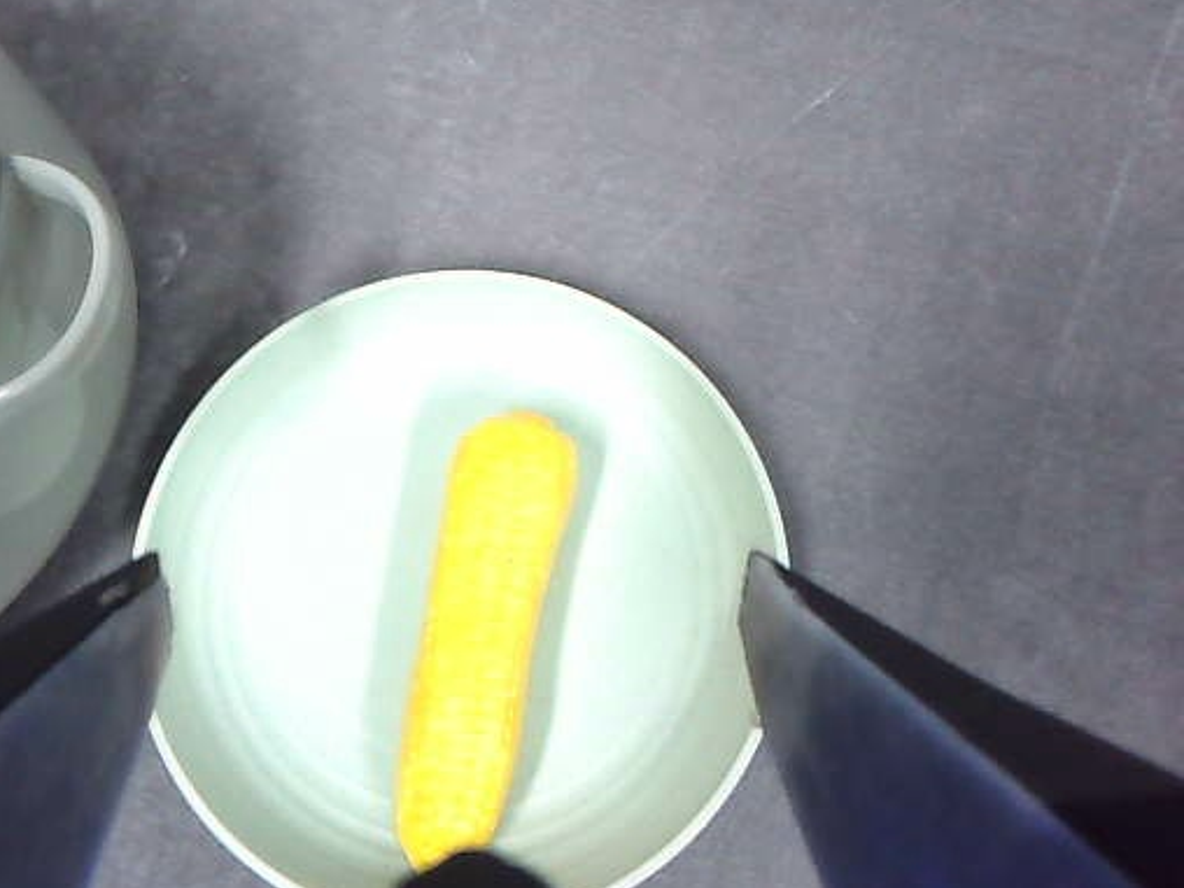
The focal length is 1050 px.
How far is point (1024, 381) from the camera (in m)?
0.353
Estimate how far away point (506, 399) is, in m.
0.360
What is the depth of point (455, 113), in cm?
40.9
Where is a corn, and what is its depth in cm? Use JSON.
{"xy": [513, 474], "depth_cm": 31.5}
